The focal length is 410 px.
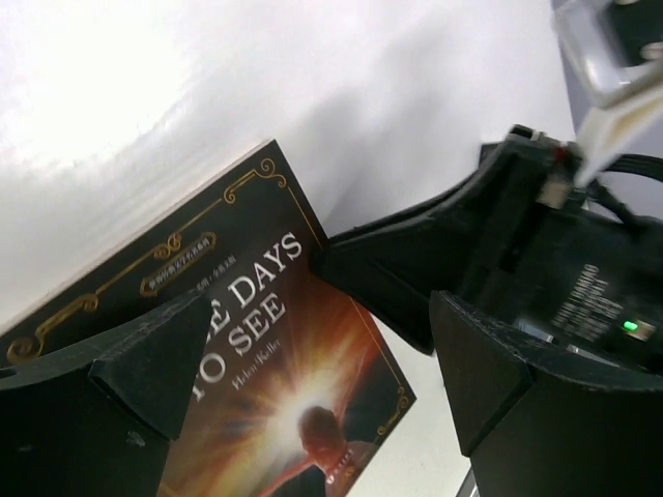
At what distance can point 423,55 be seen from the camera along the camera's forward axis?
0.282 m

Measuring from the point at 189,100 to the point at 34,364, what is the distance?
5.15 inches

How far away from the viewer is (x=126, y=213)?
6.47 inches

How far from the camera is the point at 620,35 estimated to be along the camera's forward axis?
130 mm

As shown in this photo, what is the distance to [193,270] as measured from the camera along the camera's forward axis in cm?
18.4

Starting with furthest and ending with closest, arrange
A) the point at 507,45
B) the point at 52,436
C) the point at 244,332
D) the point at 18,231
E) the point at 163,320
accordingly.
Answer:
the point at 507,45 → the point at 244,332 → the point at 18,231 → the point at 163,320 → the point at 52,436

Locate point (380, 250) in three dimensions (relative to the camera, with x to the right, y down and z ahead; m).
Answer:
(0.022, -0.002, 0.191)

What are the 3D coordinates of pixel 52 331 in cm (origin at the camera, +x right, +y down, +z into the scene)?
(-10.5, 2.9, 15.0)

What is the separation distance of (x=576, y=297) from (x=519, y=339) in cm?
8.0

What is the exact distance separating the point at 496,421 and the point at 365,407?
0.636 feet

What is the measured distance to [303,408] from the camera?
23.5cm

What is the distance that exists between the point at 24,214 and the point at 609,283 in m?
0.215

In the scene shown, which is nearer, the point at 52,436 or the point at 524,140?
the point at 52,436

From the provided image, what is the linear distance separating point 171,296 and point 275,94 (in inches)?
4.39

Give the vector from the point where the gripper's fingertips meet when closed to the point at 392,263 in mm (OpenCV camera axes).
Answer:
(33, -12, 41)

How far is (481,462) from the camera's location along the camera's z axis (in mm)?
101

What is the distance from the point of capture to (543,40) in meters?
0.408

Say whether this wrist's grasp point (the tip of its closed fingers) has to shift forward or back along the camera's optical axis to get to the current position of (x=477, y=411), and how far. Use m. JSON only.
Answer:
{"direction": "back", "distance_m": 0.046}

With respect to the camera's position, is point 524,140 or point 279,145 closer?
point 524,140

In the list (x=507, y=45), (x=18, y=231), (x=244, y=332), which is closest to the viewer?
(x=18, y=231)

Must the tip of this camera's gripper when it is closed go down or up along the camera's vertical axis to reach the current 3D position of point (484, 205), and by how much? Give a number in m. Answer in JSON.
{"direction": "up", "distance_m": 0.035}

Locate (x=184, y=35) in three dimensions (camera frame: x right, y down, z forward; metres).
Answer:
(-0.064, -0.094, 0.173)

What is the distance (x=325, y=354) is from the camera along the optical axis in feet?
0.799

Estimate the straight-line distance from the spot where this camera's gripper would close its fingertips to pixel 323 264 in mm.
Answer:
63

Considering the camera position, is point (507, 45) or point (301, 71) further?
point (507, 45)

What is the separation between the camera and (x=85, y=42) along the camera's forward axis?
14.9 centimetres

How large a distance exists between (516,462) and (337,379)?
17.9cm
